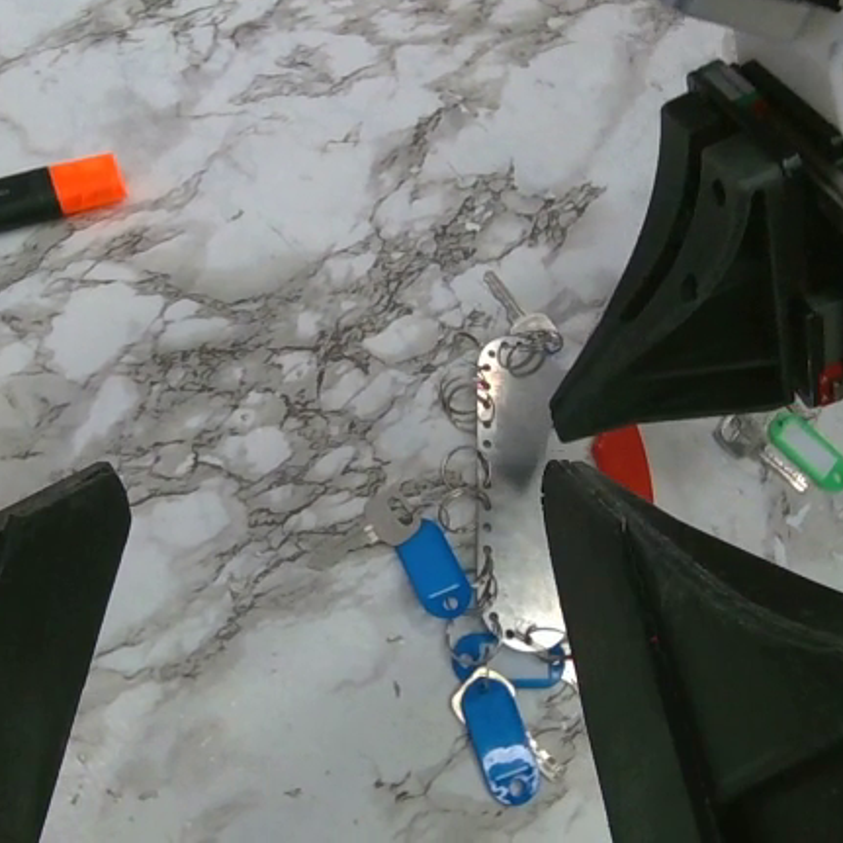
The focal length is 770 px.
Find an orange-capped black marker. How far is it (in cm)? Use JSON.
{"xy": [65, 188], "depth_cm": 36.9}
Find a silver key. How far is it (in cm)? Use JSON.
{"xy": [392, 525], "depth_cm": 34.2}
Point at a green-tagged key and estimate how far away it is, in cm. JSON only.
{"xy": [791, 433], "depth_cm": 39.5}
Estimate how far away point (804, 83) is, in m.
0.20
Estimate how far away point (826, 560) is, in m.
0.37
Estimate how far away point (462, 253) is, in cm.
41.2
